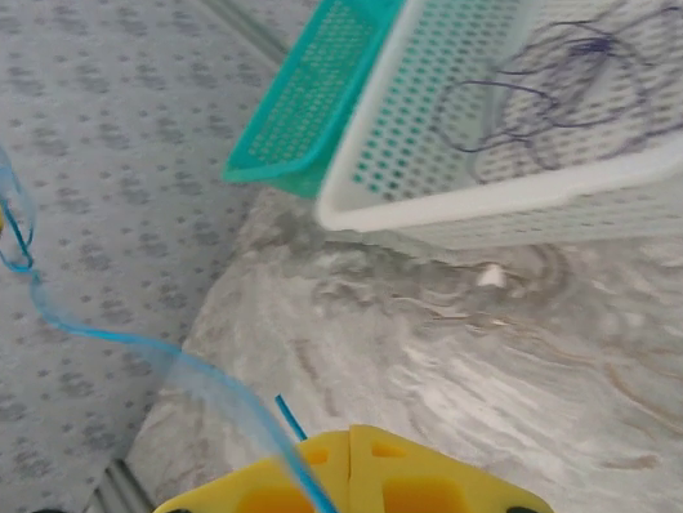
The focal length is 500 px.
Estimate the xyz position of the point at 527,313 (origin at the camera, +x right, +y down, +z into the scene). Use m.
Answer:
(0.115, 0.036, 0.310)

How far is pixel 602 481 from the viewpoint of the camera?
231 millimetres

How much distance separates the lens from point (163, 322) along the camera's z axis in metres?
0.795

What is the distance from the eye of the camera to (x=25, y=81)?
699mm

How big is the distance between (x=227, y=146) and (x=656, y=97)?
0.688 meters

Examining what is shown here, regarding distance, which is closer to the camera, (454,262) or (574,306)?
(574,306)

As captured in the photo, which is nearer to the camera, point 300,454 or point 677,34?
point 300,454

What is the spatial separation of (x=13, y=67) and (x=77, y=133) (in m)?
0.113

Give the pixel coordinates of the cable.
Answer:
[121,339]

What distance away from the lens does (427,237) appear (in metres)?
0.351

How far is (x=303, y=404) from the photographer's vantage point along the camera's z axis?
0.441 m

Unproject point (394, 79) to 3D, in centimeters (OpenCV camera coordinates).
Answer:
(4.2, -14.1, 40.0)

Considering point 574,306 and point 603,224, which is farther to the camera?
point 574,306

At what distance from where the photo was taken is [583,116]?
1.140ft

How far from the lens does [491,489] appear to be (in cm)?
6.7

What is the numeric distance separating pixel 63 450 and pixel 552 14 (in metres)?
0.803

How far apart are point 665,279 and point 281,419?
0.330 metres

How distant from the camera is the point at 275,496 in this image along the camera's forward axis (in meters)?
0.071
